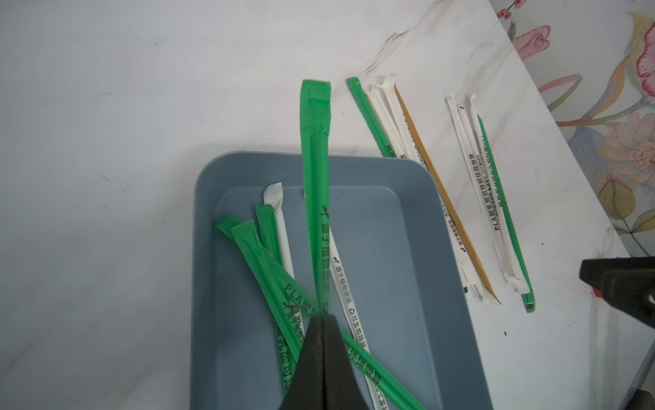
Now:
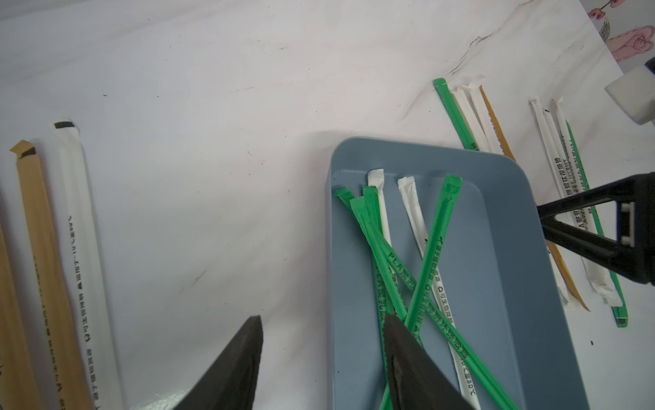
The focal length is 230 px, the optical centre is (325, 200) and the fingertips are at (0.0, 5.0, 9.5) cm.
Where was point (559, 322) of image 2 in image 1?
[465, 323]
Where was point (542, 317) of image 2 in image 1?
[453, 323]
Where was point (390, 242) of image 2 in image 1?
[290, 269]
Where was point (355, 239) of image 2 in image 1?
[246, 273]
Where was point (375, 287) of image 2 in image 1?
[274, 328]
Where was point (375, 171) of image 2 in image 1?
[272, 185]
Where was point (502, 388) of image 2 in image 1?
[419, 403]
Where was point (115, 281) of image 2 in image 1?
out of view
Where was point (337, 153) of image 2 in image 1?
[207, 174]
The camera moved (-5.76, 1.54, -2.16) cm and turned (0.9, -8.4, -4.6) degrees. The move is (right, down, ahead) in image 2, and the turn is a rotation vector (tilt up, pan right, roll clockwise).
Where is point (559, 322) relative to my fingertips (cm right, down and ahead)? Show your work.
Match in image 1: (465, 323)
Lens distortion: small
Without the rotation = (465, 323) rotated by (-0.9, 8.4, 4.6) degrees = (505, 355)
Disparity in x = 505 - 559 = -54 px
Pixels from centre = 505 - 325 = 180 px
Depth = (focal length · move right - pixels from centre · move ahead) / disparity = (230 · (-5.76) - 180 · (-2.16)) / (-54) = (-1324.8 - (-388.8)) / (-54) = -936 / (-54) = 17.3 cm
Right of the camera ≈ 17.7 cm
Down from the camera ≈ 8.5 cm
Offset = (right, down, depth) - fingertips = (17.7, 8.5, 17.3) - (0.0, 5.0, 9.5) = (17.7, 3.5, 7.8) cm
Between the fingers? no
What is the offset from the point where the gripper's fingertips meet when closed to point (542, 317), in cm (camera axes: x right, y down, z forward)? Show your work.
Match in image 1: (453, 323)
Lens distortion: small
Without the rotation = (453, 323) rotated by (-0.9, 8.4, 4.6) degrees = (491, 353)
Disparity in x = 491 - 542 = -51 px
Pixels from centre = 491 - 325 = 166 px
Depth = (focal length · move right - pixels from centre · move ahead) / disparity = (230 · (-5.76) - 166 · (-2.16)) / (-51) = (-1324.8 - (-358.56)) / (-51) = -966.24 / (-51) = 18.9 cm
Right of the camera ≈ 18.0 cm
Down from the camera ≈ 9.0 cm
Offset = (right, down, depth) - fingertips = (18.0, 9.0, 18.9) - (0.0, 5.0, 9.5) = (18.0, 4.0, 9.4) cm
Between the fingers? no
